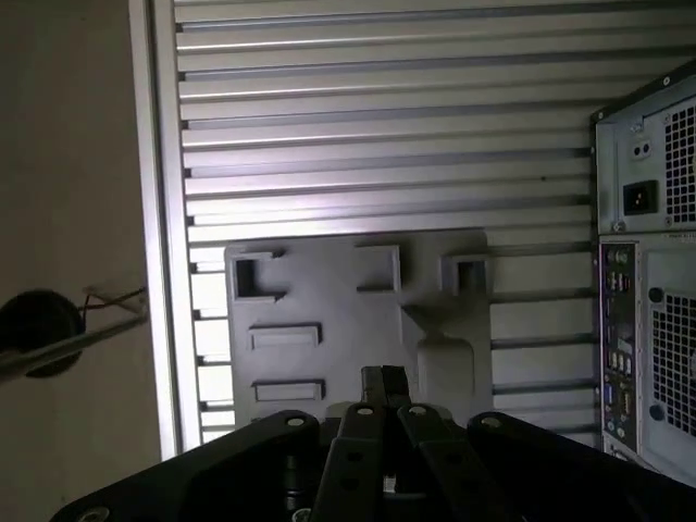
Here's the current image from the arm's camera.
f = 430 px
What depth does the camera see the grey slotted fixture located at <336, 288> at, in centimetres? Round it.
35 cm
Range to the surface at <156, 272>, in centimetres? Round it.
36 cm
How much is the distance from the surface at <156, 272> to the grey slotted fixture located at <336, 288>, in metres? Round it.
0.15 m
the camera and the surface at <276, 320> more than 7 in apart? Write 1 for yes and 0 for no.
1
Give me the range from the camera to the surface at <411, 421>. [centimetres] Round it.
11 cm
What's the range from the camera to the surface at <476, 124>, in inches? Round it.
14 in
